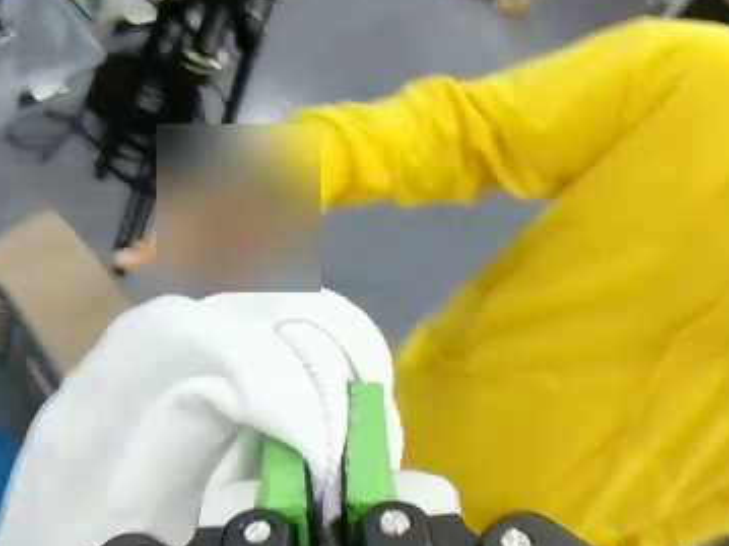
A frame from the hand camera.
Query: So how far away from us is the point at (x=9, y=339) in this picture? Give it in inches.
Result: About 24.8 inches from the camera.
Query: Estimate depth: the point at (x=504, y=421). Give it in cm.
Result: 76.2 centimetres, roughly.
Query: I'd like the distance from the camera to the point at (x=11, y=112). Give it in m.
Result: Estimated at 1.812 metres.
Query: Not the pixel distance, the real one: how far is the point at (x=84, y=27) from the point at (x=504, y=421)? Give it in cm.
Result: Best guess: 174.1 centimetres.
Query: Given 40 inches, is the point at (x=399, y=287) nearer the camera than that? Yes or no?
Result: No.
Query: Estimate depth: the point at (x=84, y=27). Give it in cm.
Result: Roughly 193.9 centimetres.
